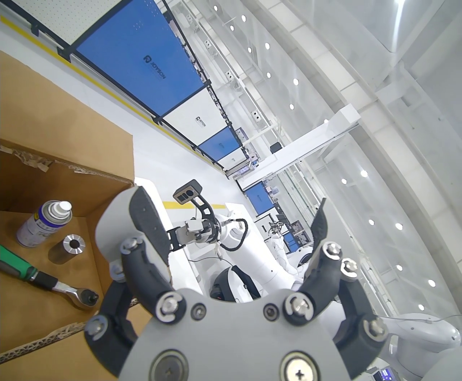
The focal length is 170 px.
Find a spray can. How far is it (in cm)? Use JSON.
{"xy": [53, 214], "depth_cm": 24.7}
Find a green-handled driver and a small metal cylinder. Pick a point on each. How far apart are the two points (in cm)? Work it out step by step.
Green-handled driver: pixel (79, 297), depth ≈ 28.4 cm
Small metal cylinder: pixel (71, 246), depth ≈ 30.2 cm
Offset in the image plane ≈ 8.9 cm
Depth offset = 30.2 - 28.4 = 1.8 cm
Total distance = sqrt(offset in the image plane^2 + depth offset^2) = sqrt(8.9^2 + 1.8^2) = 9.1 cm
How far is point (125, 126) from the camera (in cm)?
204.9
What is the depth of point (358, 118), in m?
4.51
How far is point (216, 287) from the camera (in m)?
1.81
